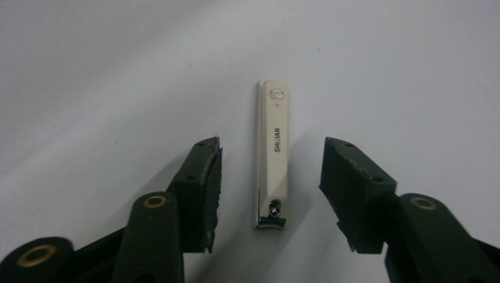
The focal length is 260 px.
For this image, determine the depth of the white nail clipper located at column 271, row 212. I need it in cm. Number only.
9.9
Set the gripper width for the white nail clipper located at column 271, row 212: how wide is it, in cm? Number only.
1.3
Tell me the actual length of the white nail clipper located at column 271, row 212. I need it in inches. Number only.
2.7
